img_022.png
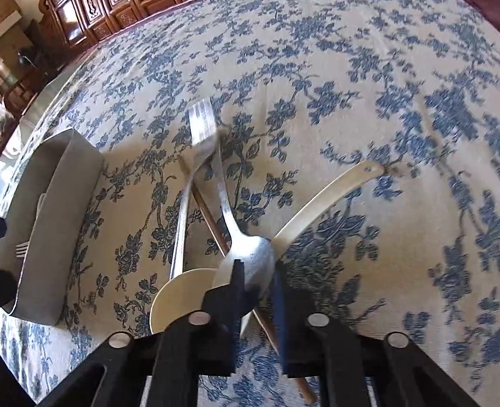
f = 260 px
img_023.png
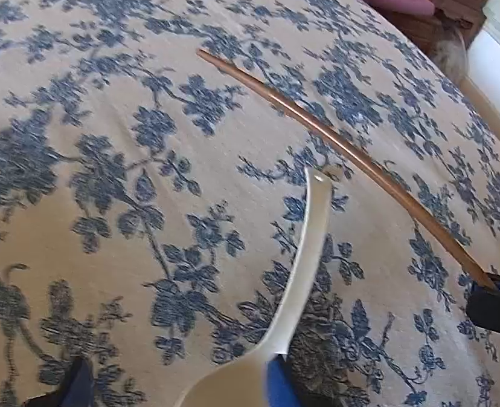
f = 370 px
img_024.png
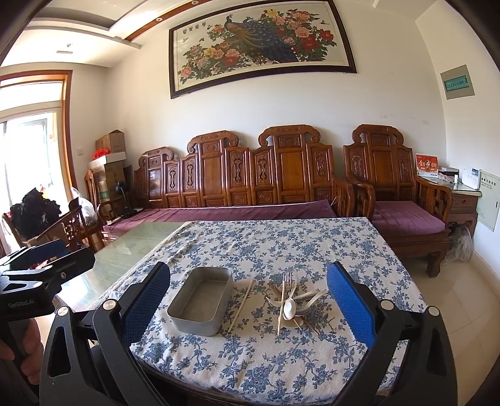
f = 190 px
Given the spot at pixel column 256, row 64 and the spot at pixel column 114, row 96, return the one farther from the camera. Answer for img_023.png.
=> I think the spot at pixel column 256, row 64.
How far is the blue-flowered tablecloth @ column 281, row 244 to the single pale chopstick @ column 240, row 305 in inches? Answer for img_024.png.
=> Around 13.4 inches.
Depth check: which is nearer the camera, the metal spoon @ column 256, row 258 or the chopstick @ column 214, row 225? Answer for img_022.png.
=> The metal spoon sits closer.
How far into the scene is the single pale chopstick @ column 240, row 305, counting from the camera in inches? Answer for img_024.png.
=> 17.6 inches from the camera.
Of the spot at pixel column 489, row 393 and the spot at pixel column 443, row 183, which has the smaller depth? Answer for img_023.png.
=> Looks like the spot at pixel column 489, row 393.
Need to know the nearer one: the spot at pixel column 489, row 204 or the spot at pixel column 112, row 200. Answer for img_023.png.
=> The spot at pixel column 112, row 200, by the look of it.
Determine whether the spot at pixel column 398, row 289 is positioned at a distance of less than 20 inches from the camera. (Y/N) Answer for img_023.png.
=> Y
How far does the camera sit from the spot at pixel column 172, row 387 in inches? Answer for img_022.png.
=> That's 1.9 inches.
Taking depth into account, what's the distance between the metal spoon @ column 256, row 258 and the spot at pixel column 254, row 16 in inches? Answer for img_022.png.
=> It's about 15.1 inches.
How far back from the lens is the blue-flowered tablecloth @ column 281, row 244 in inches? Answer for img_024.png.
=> I'd say 28.8 inches.
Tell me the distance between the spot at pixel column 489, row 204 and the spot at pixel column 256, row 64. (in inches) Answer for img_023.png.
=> Close to 8.3 inches.
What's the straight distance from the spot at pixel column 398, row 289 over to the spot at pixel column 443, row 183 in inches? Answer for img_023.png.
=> Around 4.3 inches.
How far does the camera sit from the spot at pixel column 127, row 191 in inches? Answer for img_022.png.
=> Roughly 8.8 inches.
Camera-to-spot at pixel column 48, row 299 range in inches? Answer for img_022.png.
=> The spot at pixel column 48, row 299 sits about 6.8 inches away.
